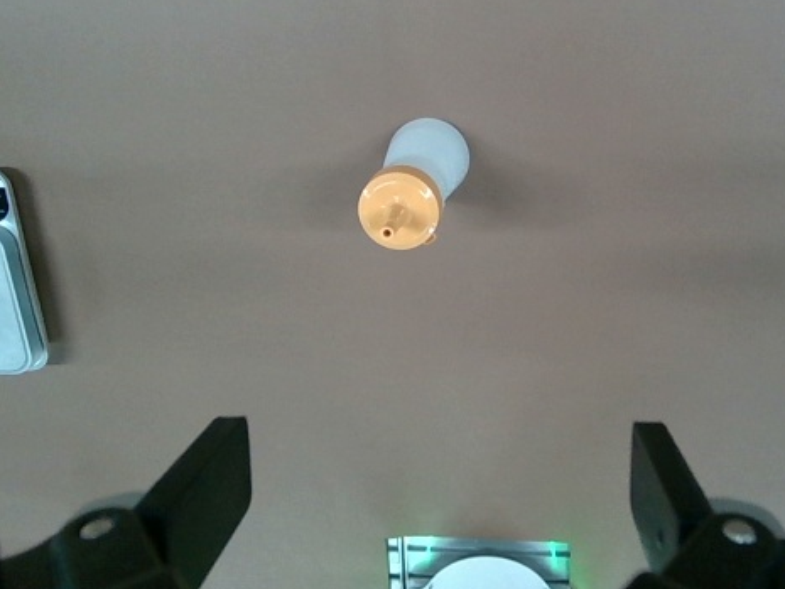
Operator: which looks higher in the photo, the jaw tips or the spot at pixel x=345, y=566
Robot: The jaw tips are higher in the photo.
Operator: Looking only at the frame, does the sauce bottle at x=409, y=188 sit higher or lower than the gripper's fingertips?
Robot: In the frame, the sauce bottle at x=409, y=188 appears higher than the gripper's fingertips.
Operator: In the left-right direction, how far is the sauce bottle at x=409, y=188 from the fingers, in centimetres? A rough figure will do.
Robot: For the sauce bottle at x=409, y=188: 4 centimetres to the left.
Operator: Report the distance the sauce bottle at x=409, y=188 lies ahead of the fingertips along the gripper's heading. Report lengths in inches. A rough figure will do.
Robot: 10 inches from the fingertips.
